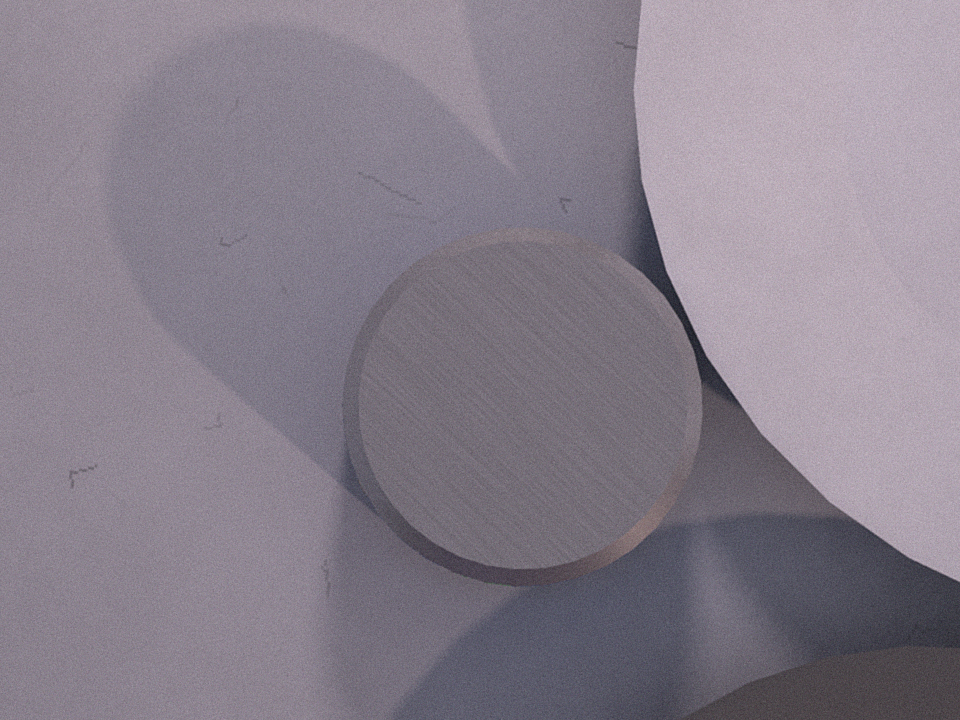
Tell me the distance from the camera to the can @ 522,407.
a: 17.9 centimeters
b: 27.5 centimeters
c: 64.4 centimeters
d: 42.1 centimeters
d
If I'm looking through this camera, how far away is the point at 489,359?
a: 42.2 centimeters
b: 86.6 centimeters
a
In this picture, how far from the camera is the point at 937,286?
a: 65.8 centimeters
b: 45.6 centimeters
b
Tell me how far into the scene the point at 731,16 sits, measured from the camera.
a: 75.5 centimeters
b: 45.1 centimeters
b
